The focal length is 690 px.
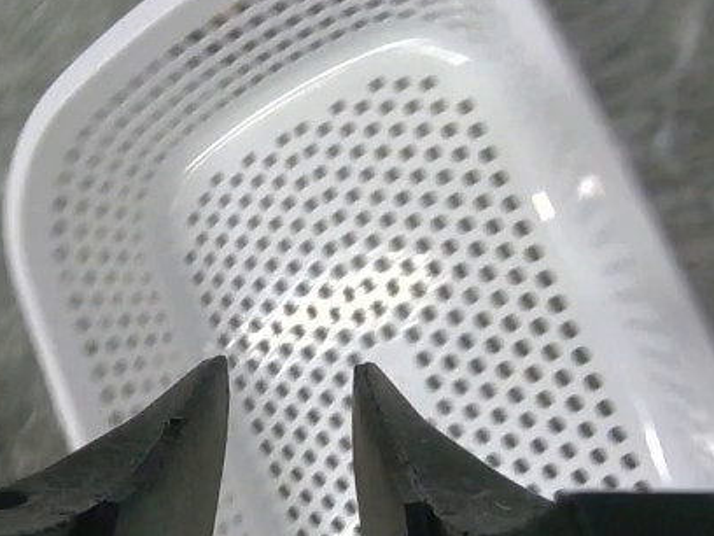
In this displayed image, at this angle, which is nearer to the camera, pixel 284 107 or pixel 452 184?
pixel 452 184

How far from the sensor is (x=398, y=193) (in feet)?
1.061

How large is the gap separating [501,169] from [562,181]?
0.100 ft

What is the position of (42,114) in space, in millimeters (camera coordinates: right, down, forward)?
(-136, -66, 290)

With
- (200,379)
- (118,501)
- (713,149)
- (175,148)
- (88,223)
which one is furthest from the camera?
(175,148)

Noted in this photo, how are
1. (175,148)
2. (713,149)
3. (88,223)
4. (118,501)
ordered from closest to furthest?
(118,501)
(713,149)
(88,223)
(175,148)

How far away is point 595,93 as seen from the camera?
0.977ft

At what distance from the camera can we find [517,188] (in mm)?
304

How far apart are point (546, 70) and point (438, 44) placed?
0.328ft

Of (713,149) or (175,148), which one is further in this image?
(175,148)

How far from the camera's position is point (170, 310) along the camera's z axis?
356 mm

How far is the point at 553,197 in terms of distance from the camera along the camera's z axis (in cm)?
29.3

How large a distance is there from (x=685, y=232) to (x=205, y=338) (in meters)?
0.231

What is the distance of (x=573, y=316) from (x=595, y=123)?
104 mm

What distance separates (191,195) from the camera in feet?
1.190

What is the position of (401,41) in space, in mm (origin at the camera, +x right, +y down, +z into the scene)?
(20, -103, 317)

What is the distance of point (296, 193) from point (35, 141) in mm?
121

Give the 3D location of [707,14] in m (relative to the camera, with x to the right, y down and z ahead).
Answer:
(0.138, -0.100, 0.284)

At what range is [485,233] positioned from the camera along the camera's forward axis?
309mm

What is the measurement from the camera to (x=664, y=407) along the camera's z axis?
273 millimetres

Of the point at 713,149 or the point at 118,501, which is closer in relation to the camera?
the point at 118,501

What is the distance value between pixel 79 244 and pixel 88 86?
0.078 m

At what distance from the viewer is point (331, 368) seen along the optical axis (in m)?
0.336
